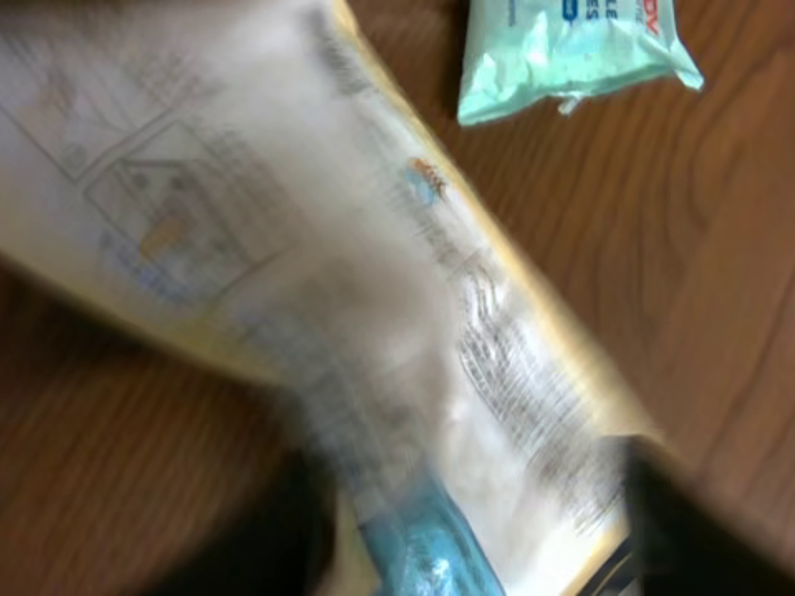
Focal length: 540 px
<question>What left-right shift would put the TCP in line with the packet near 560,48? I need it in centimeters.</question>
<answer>3.4 cm right</answer>
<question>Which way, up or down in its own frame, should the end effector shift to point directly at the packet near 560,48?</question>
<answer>up</answer>
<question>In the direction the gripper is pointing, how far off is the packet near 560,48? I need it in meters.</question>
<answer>0.121 m</answer>
